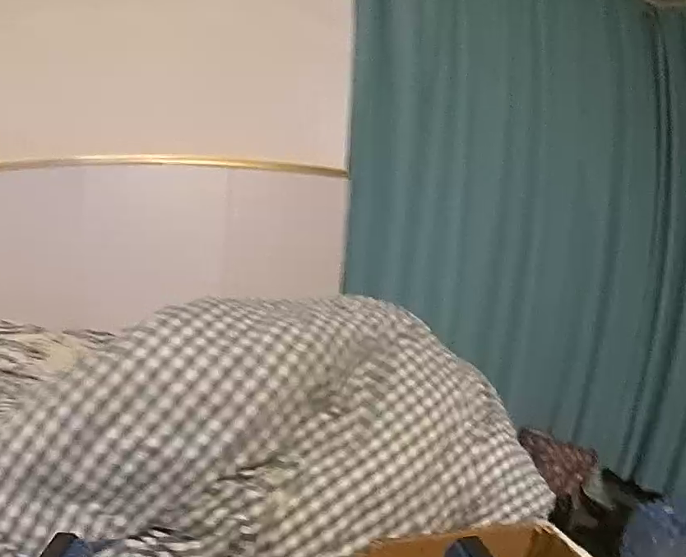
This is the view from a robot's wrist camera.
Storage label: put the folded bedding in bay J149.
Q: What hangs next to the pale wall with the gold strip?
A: A teal curtain
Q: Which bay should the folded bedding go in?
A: The folded bedding should go in bay J149.
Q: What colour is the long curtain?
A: Teal
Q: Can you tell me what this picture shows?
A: A heaped grey-and-white checked cover lies in front of a pale wall with a gold trim and a long teal curtain, with part of a cardboard box at the bottom edge.
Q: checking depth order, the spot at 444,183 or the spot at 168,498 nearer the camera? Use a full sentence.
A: Of the two, the spot at 444,183 and the spot at 168,498, the one nearest the camera is the spot at 168,498.
